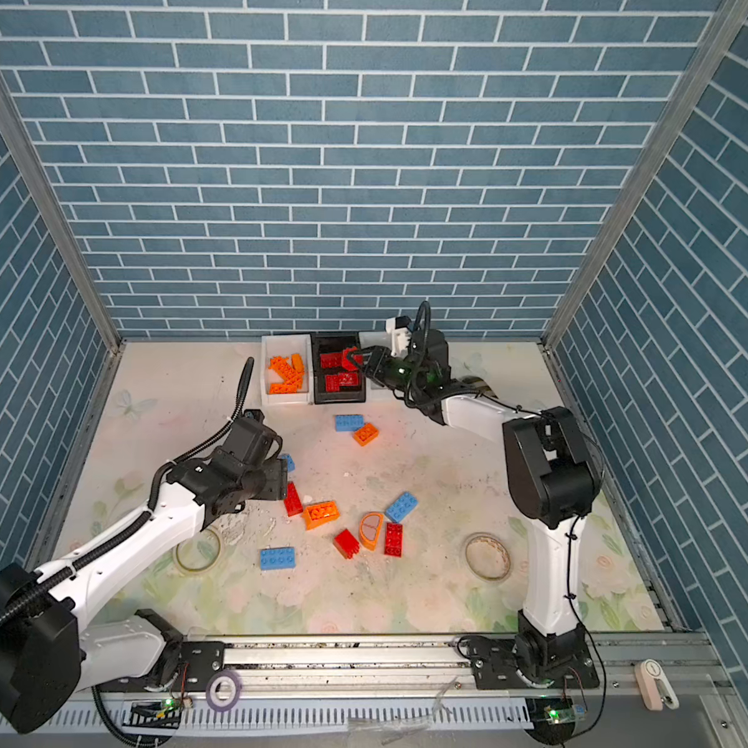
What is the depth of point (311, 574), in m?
0.854
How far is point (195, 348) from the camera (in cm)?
122.0
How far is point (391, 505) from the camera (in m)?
0.924
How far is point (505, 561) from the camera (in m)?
0.862
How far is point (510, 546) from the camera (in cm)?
87.8
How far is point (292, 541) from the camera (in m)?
0.889
